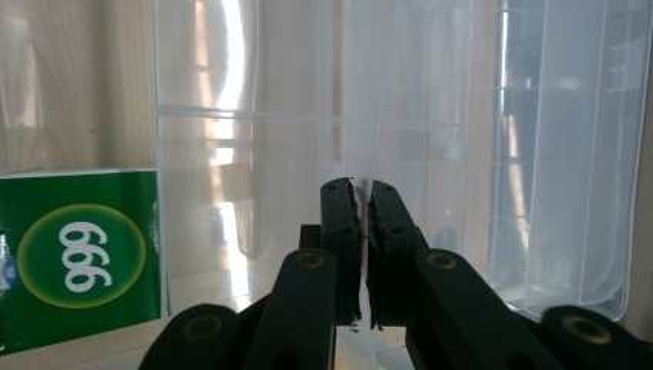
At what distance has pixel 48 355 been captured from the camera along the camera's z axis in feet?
0.730

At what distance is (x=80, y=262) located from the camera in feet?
0.553

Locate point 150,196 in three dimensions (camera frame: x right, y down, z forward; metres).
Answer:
(-0.096, 0.006, 0.181)

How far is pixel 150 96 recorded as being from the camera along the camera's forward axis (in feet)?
0.812

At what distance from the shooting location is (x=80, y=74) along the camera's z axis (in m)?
0.227

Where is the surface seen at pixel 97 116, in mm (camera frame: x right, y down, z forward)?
(-160, -48, 233)

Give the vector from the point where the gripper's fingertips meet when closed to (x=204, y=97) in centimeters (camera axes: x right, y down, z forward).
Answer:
(-10.4, -7.4, 14.9)

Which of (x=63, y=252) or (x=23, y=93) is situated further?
(x=23, y=93)

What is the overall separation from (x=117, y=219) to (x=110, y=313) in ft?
0.168

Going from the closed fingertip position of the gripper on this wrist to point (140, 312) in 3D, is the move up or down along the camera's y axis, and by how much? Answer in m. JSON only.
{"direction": "down", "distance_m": 0.065}

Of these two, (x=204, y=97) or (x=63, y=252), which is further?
(x=204, y=97)

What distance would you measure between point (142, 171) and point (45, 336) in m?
0.093

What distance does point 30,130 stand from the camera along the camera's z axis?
21.7 centimetres

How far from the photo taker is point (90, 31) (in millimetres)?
227

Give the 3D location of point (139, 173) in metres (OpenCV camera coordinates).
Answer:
(-0.100, -0.006, 0.178)

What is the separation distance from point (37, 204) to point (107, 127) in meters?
0.094

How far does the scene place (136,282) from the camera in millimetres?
182

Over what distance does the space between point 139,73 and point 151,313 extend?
0.168 m

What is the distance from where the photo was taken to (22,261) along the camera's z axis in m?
0.158

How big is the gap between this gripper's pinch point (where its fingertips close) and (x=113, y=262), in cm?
14.1

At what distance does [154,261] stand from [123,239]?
0.066ft

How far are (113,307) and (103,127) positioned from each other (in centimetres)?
12.9

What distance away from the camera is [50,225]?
0.161m
